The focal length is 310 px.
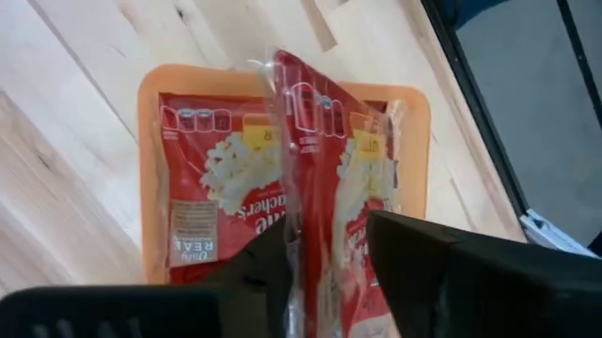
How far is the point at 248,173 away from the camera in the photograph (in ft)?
0.601

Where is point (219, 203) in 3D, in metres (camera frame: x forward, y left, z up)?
(0.179, 0.049, -0.018)

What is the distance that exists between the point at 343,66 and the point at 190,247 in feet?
0.580

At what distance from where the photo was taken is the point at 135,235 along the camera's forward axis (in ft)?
0.694

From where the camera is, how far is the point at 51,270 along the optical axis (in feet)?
0.650

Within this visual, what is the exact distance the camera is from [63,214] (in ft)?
0.649

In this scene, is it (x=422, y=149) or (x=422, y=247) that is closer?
(x=422, y=247)

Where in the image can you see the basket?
(151,178)

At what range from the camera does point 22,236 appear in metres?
0.192

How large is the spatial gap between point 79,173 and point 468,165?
32.3 centimetres

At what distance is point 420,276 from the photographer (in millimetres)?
61

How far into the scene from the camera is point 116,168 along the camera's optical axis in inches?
8.07

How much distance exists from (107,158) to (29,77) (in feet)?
0.213

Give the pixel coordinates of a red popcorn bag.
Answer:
(324,160)

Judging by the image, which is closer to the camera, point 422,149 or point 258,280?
point 258,280

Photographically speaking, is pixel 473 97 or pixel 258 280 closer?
pixel 258 280

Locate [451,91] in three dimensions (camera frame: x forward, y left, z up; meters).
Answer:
(0.281, -0.138, 0.075)

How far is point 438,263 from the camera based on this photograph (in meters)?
0.063

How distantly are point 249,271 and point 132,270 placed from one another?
0.624 ft
